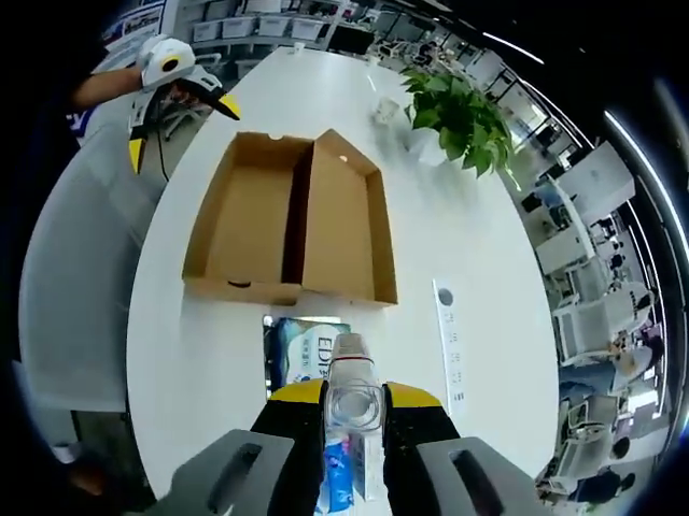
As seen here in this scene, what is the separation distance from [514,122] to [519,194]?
3052 mm

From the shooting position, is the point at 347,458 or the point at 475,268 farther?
the point at 475,268

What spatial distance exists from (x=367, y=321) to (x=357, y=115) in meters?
0.654

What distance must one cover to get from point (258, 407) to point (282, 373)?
80mm

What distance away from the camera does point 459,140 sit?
46.0 cm

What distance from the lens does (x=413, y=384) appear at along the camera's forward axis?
35.9 cm

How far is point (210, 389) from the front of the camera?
9.70 inches

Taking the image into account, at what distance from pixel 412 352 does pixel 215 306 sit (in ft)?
1.097

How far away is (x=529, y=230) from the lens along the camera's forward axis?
262.6cm

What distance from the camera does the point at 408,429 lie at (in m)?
0.067

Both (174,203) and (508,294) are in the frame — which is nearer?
(174,203)

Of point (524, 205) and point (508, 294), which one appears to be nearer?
point (508, 294)

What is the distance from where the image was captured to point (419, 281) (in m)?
0.442

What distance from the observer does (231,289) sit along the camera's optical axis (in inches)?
9.96

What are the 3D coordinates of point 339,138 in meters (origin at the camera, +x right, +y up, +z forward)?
(-0.030, 0.261, 0.371)

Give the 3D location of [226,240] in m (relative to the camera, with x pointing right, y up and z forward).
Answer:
(-0.212, 0.060, 0.329)

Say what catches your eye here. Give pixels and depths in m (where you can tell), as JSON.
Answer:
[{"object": "open box", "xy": [284, 220], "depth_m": 0.381}, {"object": "bench", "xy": [194, 355], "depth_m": 0.255}, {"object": "clear bottle", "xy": [352, 401]}, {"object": "pack", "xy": [301, 349], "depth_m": 0.257}]

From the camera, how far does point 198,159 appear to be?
36.2 centimetres
